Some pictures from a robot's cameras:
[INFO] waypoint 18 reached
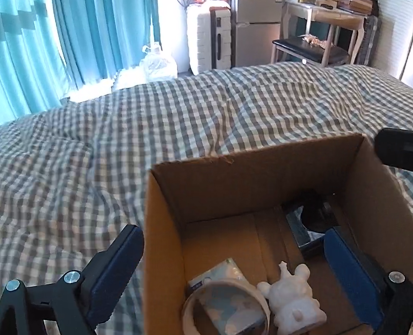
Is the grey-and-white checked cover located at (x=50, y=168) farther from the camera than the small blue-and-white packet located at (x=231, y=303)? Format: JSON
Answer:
{"result": true}
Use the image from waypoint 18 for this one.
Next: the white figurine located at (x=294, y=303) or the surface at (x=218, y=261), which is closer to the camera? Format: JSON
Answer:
{"result": "white figurine located at (x=294, y=303)"}
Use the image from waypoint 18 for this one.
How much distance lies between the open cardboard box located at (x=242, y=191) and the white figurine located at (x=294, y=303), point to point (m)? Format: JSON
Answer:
{"result_m": 0.127}
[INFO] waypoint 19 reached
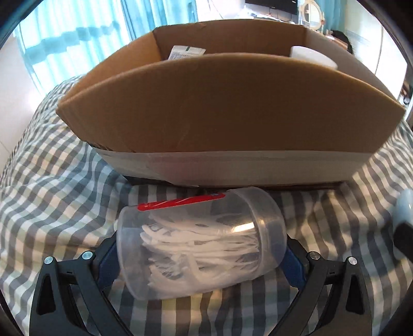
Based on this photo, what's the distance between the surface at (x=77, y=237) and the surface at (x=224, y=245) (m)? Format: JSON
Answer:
{"result_m": 0.116}
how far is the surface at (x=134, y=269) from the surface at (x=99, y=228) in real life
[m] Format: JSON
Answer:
{"result_m": 0.066}
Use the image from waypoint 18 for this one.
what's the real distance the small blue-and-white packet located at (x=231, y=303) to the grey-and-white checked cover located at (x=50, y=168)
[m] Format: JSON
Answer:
{"result_m": 0.347}
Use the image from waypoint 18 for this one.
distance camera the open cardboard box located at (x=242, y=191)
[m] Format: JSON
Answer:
{"result_m": 0.250}
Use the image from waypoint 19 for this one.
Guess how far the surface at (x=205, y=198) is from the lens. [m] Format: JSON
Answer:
{"result_m": 0.092}
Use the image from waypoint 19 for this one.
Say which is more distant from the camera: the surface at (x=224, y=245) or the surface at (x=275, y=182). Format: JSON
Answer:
{"result": "surface at (x=275, y=182)"}
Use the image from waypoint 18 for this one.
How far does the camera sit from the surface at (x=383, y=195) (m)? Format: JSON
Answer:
{"result_m": 0.181}
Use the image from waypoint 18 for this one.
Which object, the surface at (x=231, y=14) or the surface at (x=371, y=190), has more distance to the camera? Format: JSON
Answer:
{"result": "surface at (x=231, y=14)"}
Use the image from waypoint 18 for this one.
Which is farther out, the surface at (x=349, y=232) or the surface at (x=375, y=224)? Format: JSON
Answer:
{"result": "surface at (x=349, y=232)"}
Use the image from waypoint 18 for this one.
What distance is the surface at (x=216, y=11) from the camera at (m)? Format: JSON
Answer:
{"result_m": 1.438}
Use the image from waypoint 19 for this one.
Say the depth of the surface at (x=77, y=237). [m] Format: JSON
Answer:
{"result_m": 0.095}
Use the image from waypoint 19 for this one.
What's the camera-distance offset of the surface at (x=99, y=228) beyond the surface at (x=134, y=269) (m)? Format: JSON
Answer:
{"result_m": 0.042}
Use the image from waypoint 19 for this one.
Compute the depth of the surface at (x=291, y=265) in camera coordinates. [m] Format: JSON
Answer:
{"result_m": 0.067}
